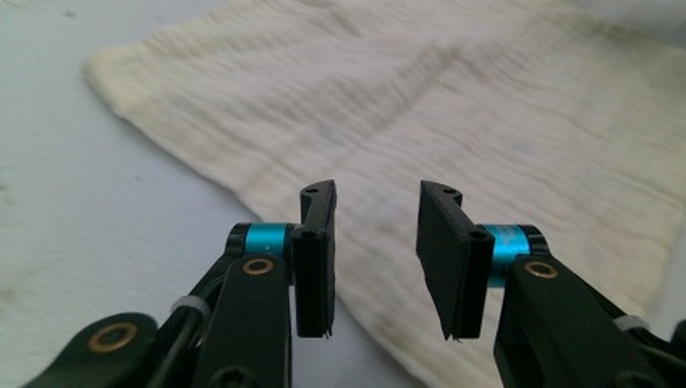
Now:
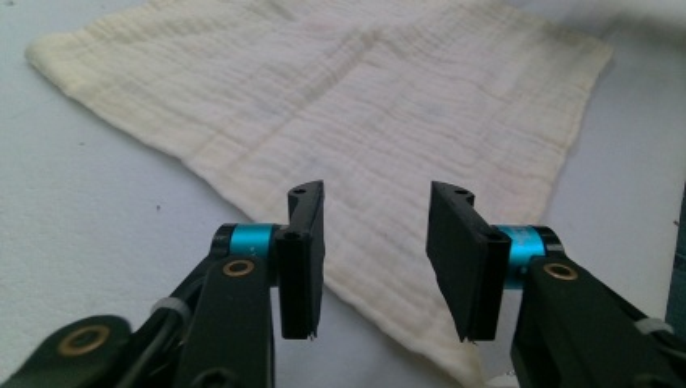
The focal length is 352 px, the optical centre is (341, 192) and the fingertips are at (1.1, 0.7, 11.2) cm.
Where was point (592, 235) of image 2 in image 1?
out of view
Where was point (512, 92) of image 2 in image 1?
[612, 128]
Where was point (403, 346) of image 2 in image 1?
out of view
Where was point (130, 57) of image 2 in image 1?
[185, 75]
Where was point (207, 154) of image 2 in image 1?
[264, 187]
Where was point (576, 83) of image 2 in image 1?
out of view
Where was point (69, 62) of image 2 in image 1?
[123, 79]
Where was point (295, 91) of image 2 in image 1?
[362, 119]
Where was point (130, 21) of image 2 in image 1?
[188, 35]
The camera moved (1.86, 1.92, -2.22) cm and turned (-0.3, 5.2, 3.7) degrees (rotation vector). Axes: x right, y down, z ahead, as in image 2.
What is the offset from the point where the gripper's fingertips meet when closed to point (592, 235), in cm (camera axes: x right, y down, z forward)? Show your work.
Match in image 1: out of view, so can't triangulate
Depth by eye ~ 16.6 cm
Right of the camera ~ 12.0 cm
Down from the camera ~ 2.0 cm
Offset = (right, down, depth) - fingertips = (12.0, 2.0, 16.6) - (1.1, 0.7, 11.2) = (10.9, 1.3, 5.4) cm
If I closed now, would that point be between the fingertips? no
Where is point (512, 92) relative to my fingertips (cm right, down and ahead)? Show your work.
Match in image 1: (612, 128)
Lens distortion: small
Corrected for the turn = (612, 128) rotated by (0.3, -5.2, -3.7) degrees = (560, 115)
Shift in x = 560 - 512 = 48 px
Pixels from centre = 560 - 341 = 219 px
Depth = (focal length * move right - pixels from centre * move ahead) / shift = (352 * 1.86 - 219 * (-2.22)) / 48 = (654.72 - (-486.18)) / 48 = 1140.9 / 48 = 23.8 cm
Right of the camera = (x - centre x) * depth / focal length = (512 - 341) * 23.8 / 352 = 11.6 cm
Down from the camera = (y - centre y) * depth / focal length = (92 - 192) * 23.8 / 352 = -6.8 cm
Offset = (right, down, depth) - fingertips = (11.6, -6.8, 23.8) - (1.1, 0.7, 11.2) = (10.5, -7.5, 12.6) cm
If I closed now, would that point be between the fingertips? no
